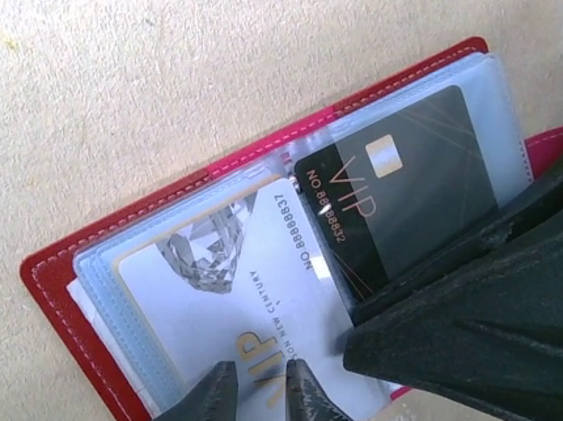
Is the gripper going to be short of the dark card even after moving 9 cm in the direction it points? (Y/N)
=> N
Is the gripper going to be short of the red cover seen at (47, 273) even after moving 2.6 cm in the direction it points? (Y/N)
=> N
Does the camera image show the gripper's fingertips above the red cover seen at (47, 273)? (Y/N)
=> N
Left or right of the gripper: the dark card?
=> right
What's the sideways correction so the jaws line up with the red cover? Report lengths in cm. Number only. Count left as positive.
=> +5.8
